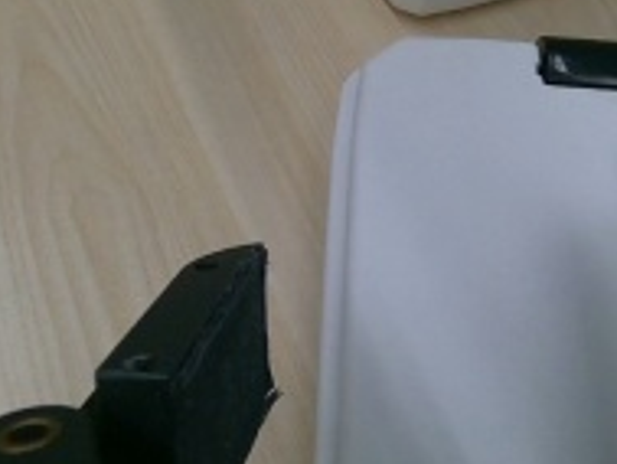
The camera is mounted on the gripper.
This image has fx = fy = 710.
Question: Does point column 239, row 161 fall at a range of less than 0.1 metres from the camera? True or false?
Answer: False

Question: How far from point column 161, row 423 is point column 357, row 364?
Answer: 0.09 metres

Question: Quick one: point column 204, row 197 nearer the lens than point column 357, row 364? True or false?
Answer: False

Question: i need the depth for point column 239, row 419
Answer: 0.09 metres

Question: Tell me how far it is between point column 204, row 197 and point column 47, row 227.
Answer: 0.04 metres

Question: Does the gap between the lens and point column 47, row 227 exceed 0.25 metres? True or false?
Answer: False

